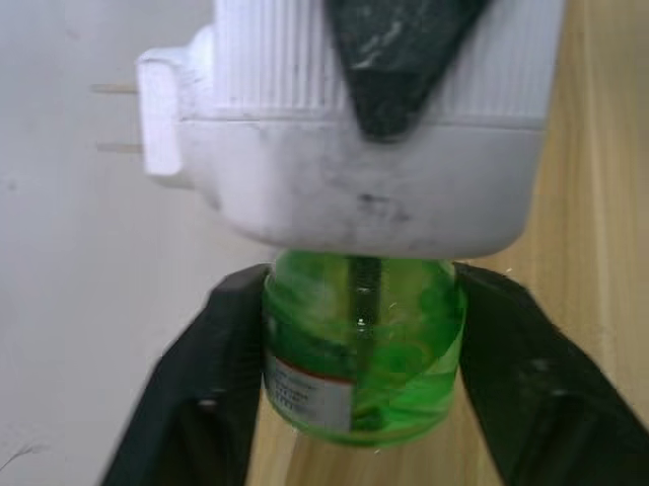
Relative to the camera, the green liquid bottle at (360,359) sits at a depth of 7.1 centimeters.
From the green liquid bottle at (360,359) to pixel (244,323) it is 2.1 centimeters.
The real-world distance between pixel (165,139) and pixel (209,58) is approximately 1.5 centimeters.
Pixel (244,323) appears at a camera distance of 7.1 centimeters.
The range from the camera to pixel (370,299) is 7.1 centimeters.
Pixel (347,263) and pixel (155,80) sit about 4.3 centimeters from each other.
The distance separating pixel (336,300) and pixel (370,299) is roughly 0.6 centimeters.
